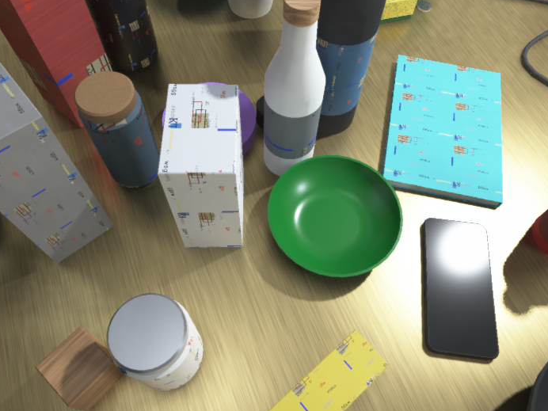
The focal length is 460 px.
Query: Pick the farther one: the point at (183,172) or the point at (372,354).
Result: point at (372,354)
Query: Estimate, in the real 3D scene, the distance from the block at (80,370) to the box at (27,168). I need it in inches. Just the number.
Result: 7.0
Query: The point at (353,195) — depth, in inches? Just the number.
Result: 21.3
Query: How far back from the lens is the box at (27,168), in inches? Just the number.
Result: 14.9
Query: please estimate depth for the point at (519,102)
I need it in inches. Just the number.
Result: 24.5
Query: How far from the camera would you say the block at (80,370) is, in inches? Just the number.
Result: 16.1
